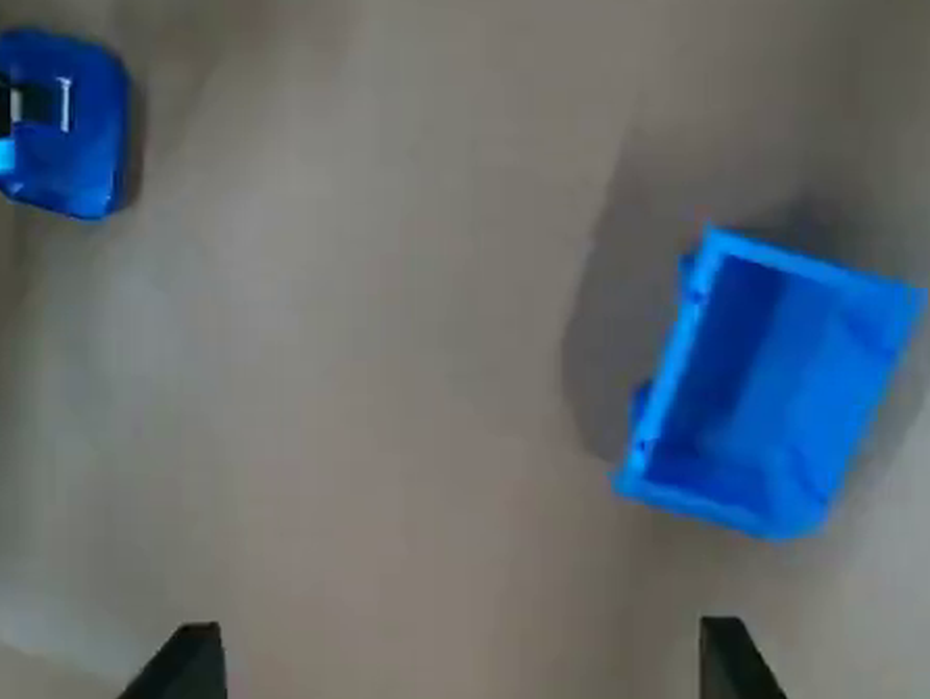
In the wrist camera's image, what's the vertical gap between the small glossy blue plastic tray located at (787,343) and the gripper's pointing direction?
Up 15 mm
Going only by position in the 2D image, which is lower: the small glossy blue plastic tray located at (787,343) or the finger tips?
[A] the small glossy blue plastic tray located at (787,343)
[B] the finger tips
[B] the finger tips
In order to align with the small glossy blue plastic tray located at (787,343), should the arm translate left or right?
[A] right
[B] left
[A] right
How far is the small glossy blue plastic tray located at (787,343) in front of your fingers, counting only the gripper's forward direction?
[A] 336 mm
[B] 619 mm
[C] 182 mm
[A] 336 mm
